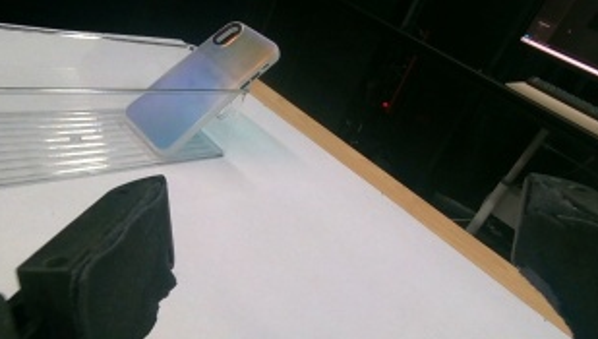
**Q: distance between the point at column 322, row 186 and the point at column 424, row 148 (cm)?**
The direct distance between the point at column 322, row 186 and the point at column 424, row 148 works out to 144.5 cm.

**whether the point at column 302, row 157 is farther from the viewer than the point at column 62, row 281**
Yes.

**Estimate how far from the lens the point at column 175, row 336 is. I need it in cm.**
The point at column 175, row 336 has a depth from the camera of 23.8 cm.

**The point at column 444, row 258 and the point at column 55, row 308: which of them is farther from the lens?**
In this photo, of the point at column 444, row 258 and the point at column 55, row 308, the more distant one is the point at column 444, row 258.

